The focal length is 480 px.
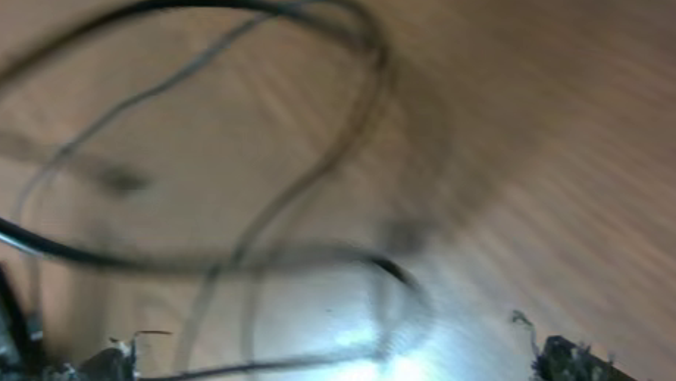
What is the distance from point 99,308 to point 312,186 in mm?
286

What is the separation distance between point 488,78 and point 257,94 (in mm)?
182

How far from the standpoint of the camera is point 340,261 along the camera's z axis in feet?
1.097

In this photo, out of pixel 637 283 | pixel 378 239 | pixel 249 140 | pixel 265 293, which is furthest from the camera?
pixel 249 140

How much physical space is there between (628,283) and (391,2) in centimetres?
22.7

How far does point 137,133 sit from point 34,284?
0.805 ft

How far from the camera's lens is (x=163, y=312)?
42.3 cm

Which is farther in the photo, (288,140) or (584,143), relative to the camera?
(288,140)

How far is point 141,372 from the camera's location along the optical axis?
1.413 feet

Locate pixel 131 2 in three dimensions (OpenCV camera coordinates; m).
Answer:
(-0.213, -0.194, 0.493)

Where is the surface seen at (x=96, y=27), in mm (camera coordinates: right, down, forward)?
(-267, -179, 523)

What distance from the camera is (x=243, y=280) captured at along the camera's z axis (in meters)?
0.379

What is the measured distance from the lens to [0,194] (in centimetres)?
60.6

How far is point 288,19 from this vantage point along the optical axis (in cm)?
38.0

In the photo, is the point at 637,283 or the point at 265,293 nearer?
the point at 637,283

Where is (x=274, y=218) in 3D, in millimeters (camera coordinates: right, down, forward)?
(-50, 22, 368)

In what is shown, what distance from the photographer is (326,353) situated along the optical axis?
33.2 cm

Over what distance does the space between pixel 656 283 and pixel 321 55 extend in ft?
0.840

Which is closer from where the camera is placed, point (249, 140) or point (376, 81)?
point (376, 81)

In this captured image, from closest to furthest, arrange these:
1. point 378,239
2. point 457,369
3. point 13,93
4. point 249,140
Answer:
1. point 457,369
2. point 378,239
3. point 249,140
4. point 13,93

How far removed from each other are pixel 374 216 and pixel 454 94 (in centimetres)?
9.4

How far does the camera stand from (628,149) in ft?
0.832

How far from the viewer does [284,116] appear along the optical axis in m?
0.373
